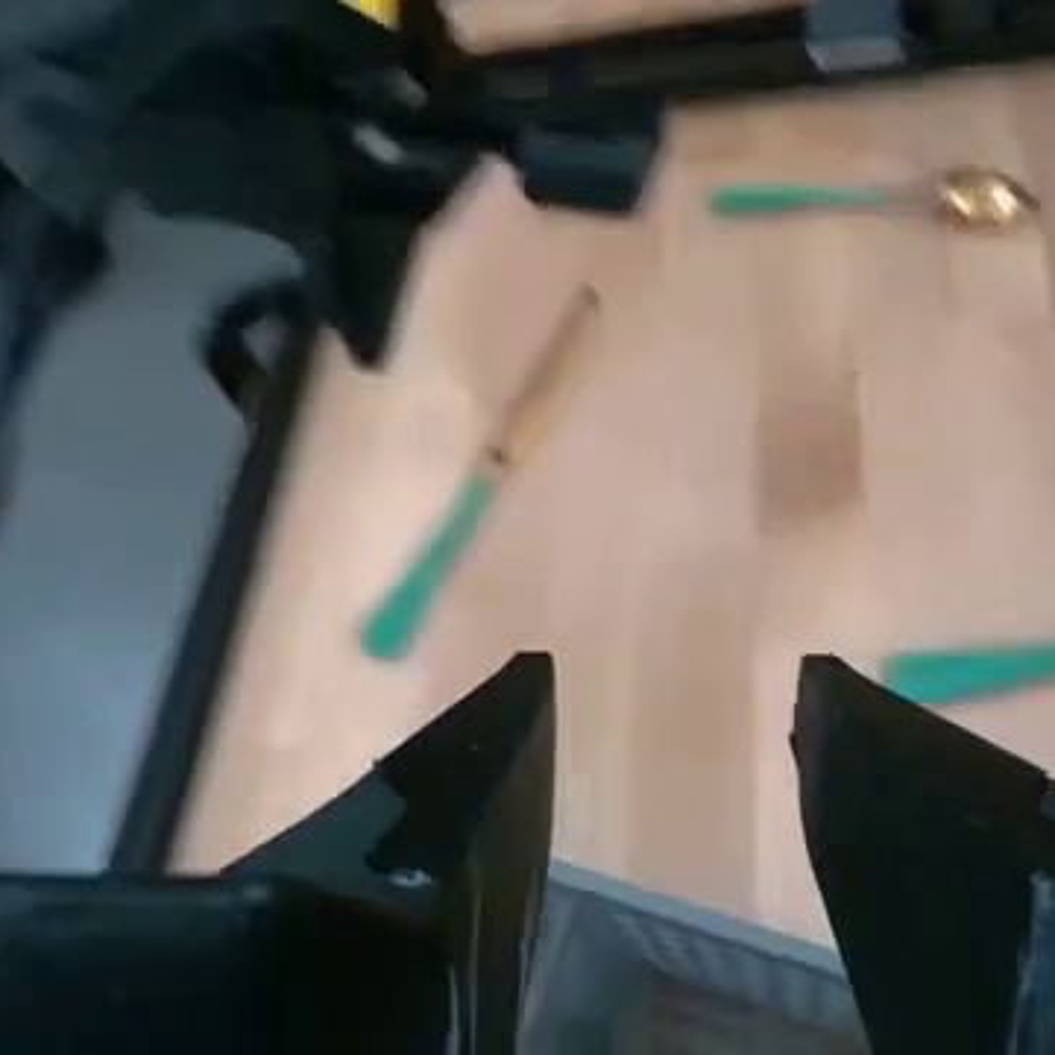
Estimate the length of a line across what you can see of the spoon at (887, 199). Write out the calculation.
Real span ≈ 16.9 cm
Opposite edges: (710, 199), (1035, 199)
Apparent span = 1035 − 710 = 325 px
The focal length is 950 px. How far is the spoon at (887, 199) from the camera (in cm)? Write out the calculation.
Distance = focal length × real span ÷ apparent span = 950 × 16.9 ÷ 325 = 49.4 cm
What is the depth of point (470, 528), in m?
0.460
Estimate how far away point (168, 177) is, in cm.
23.2
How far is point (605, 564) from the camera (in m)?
0.433
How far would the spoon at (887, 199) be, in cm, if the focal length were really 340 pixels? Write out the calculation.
Distance = focal length × real span ÷ apparent span = 340 × 16.9 ÷ 325 = 17.7 cm
